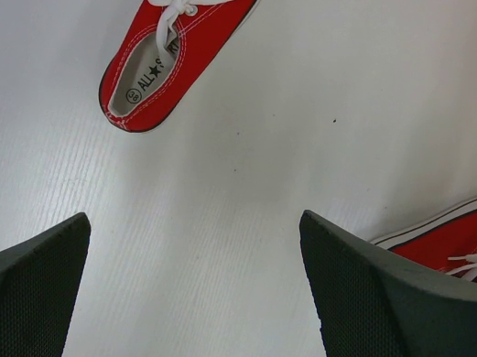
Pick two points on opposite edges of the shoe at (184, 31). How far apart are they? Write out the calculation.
Actual span ≈ 7.0 cm
Edge pixels: (141, 4), (217, 52)
Span in the image = sqrt((217 - 141)^2 + (52 - 4)^2) = 90 px
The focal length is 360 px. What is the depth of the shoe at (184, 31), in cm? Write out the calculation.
Distance = focal length * actual span / span in the image = 360 * 7.0 / 90 = 28.0 cm
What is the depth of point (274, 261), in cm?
36.0
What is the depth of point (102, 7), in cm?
31.1
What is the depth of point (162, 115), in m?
0.293
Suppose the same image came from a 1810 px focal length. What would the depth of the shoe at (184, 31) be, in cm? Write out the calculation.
Distance = focal length * actual span / span in the image = 1810 * 7.0 / 90 = 140.8 cm
